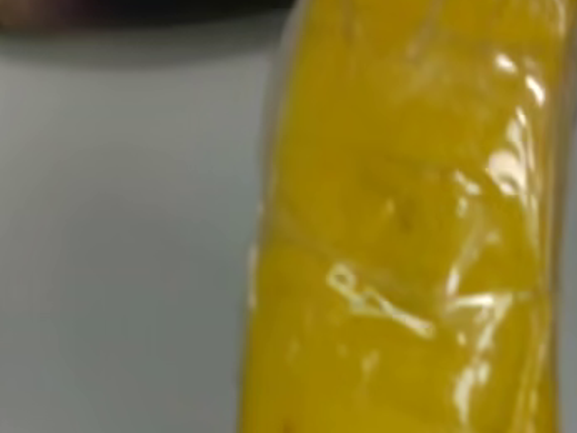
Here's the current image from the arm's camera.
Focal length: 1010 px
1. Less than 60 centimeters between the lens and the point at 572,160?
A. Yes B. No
A
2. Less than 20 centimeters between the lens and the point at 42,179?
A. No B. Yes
A
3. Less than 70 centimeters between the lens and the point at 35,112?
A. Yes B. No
A
